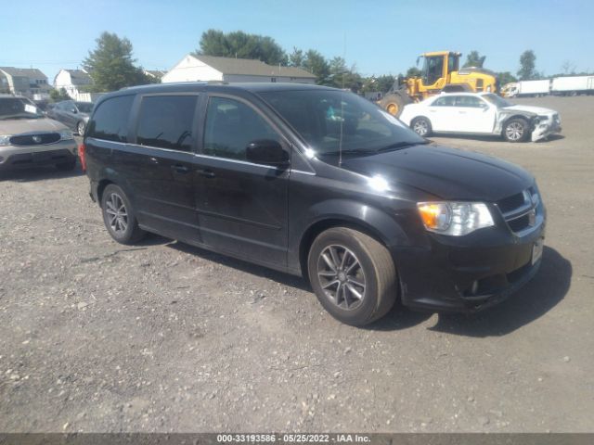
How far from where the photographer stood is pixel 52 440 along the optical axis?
257 centimetres

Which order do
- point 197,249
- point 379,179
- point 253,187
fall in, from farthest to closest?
point 197,249 > point 253,187 > point 379,179

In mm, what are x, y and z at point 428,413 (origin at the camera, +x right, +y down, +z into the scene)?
(774, 1124, 2678)

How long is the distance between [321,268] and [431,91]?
20.4 meters

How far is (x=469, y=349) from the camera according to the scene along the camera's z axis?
3271mm

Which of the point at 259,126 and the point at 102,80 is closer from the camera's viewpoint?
the point at 259,126

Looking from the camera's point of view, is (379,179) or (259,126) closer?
(379,179)

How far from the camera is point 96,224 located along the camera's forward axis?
6730 mm

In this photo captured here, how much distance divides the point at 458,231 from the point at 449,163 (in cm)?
82

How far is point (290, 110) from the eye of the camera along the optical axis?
402cm

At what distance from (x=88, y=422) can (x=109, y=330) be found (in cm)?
112

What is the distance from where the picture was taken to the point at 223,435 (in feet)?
8.45

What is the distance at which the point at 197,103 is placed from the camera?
4445 millimetres

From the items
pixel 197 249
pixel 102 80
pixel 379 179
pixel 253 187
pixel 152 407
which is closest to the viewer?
pixel 152 407

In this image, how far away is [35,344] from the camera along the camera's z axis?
11.6ft

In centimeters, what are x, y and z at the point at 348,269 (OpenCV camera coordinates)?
(40, 36, 352)

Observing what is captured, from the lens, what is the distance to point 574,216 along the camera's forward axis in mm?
6215

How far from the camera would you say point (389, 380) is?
298 centimetres

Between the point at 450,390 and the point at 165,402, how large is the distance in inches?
70.5

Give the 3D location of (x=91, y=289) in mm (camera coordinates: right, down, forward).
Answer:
(-2038, 667, 4504)

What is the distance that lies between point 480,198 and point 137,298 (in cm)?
314

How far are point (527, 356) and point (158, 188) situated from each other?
377cm

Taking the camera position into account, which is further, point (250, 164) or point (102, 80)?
point (102, 80)
